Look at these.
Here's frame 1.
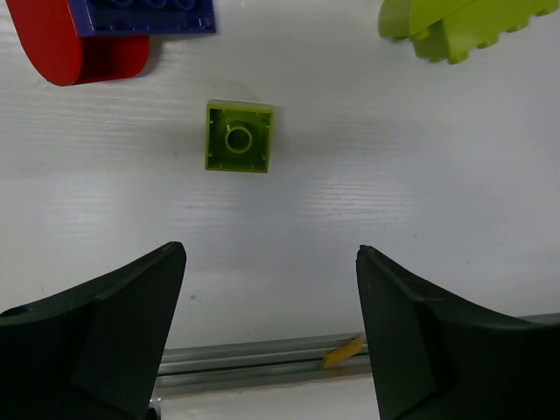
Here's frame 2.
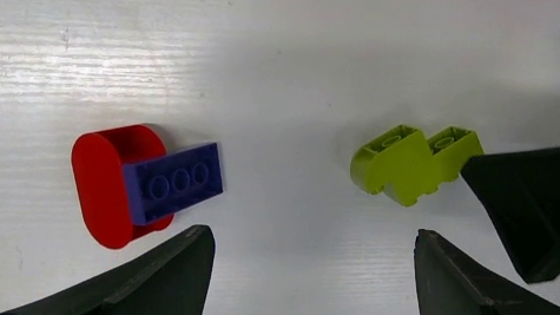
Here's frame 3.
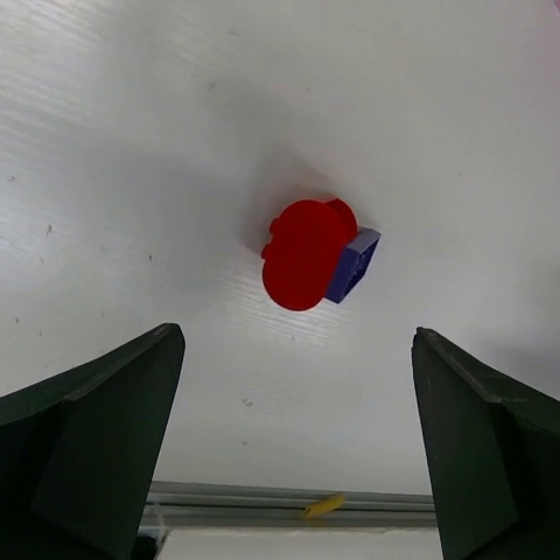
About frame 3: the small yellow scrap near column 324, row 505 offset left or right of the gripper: 19 mm to the right.
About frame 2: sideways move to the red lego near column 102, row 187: 110 mm to the left.
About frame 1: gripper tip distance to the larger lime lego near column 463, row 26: 136 mm.
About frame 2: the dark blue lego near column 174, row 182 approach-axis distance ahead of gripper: 78 mm.
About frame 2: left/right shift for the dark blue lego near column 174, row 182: 77 mm to the left.
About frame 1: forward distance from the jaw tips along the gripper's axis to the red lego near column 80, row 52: 37 mm.
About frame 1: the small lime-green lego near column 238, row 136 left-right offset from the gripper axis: 15 mm to the left.
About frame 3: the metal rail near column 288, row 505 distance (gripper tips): 314 mm.
